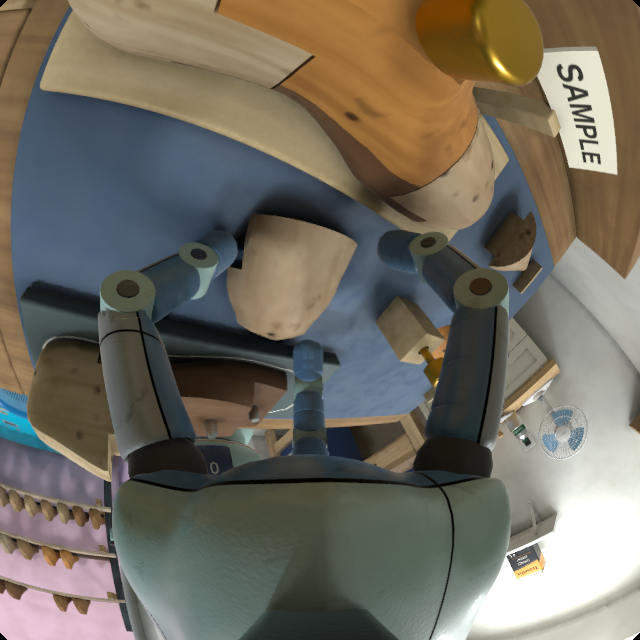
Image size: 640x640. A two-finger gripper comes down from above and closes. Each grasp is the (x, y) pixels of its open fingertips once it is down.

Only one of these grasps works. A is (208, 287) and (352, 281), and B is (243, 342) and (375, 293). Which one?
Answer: A

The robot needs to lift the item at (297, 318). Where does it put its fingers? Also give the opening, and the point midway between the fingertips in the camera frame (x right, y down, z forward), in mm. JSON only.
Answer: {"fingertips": [[213, 301], [368, 237]], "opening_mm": 90, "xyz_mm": [-15, -27, 138]}

